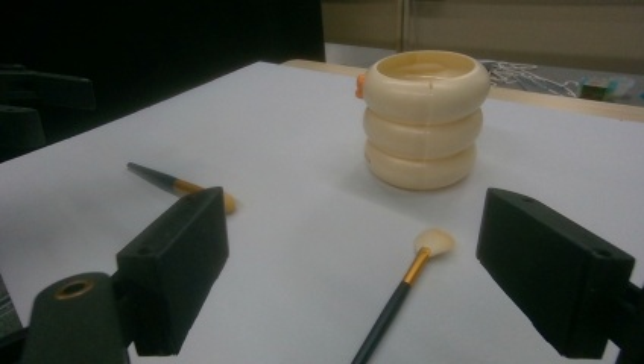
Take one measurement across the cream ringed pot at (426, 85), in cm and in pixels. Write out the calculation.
Actual size ~ 9.5 cm
Edges: (363, 87), (488, 87)
Size in the image = 488 - 363 = 125 px
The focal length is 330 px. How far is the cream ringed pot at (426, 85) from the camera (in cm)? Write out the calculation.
Distance = focal length * actual size / size in the image = 330 * 9.5 / 125 = 25.1 cm
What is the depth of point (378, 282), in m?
0.227
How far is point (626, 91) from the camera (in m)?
1.382
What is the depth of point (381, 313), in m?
0.204
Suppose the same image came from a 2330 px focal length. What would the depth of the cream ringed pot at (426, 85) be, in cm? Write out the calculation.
Distance = focal length * actual size / size in the image = 2330 * 9.5 / 125 = 177.1 cm
